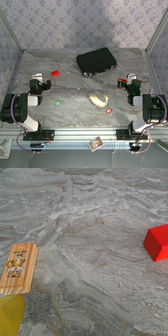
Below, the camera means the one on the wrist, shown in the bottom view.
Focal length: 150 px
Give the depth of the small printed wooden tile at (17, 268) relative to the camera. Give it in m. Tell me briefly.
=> Depth: 0.162 m.
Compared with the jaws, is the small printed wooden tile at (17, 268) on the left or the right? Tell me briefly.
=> Looks like left.
